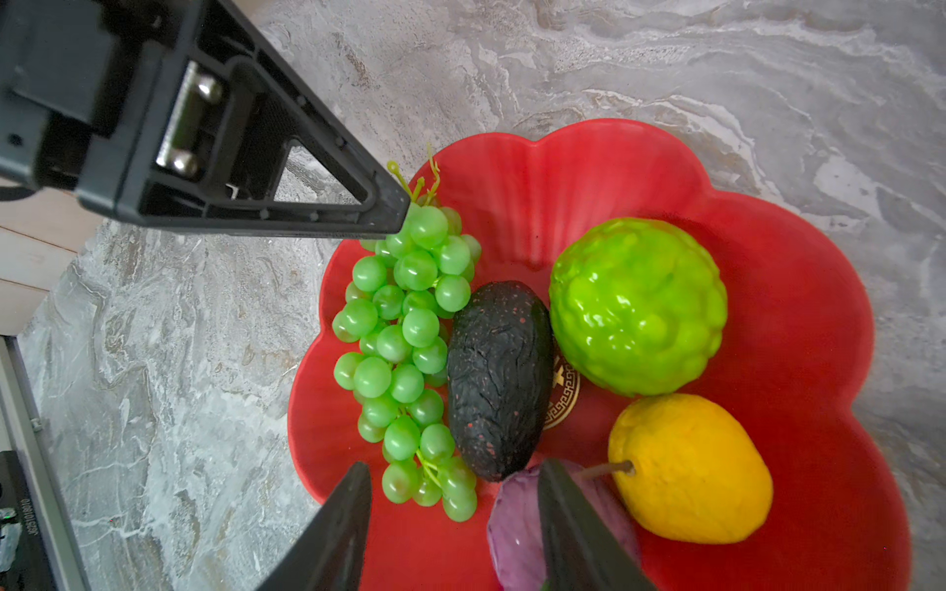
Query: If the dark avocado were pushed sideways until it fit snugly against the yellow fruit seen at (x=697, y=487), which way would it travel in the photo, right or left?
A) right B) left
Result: A
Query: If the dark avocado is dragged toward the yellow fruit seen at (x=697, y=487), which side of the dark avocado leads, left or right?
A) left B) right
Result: B
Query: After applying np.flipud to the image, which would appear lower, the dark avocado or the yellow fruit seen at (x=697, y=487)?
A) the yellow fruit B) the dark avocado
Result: B
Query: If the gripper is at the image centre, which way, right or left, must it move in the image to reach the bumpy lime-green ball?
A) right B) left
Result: A
